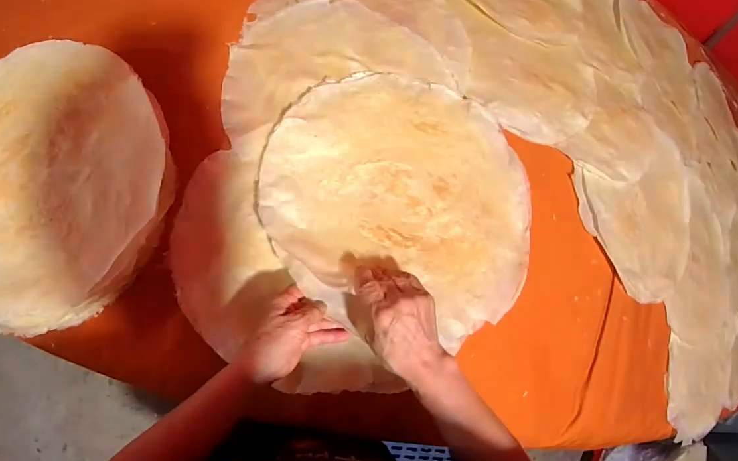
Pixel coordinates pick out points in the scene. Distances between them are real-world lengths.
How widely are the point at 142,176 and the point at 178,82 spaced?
0.18 m

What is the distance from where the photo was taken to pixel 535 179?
0.61 meters

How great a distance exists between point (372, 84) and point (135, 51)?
0.36 m

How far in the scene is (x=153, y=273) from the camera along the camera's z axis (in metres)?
0.41

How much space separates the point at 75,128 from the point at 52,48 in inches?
5.60

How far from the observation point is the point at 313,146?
19.84 inches

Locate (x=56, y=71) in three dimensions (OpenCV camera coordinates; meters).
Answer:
(-0.409, -0.214, 0.396)

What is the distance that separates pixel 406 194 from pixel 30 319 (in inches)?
19.05

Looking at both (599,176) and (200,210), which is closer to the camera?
(200,210)

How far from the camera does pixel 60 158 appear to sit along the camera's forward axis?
1.267ft

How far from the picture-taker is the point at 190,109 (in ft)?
1.59

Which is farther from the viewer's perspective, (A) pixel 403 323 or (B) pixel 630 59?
(B) pixel 630 59

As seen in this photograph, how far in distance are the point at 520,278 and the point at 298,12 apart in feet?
1.69

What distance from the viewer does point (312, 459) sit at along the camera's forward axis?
366mm

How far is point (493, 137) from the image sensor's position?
0.60 m

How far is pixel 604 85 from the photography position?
73.0cm

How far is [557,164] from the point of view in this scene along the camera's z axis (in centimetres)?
63.5

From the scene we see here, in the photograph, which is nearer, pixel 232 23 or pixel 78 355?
pixel 78 355

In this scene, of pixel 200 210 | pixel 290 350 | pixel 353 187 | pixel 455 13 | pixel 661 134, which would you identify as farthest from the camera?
pixel 661 134

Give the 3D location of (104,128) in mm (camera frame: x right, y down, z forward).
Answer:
(-314, -122, 404)

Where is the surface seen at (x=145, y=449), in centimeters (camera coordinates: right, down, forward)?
(-16.9, 18.6, 26.2)

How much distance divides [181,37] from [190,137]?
0.19 m

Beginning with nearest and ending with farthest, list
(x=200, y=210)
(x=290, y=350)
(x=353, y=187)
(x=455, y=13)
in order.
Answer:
(x=290, y=350), (x=200, y=210), (x=353, y=187), (x=455, y=13)
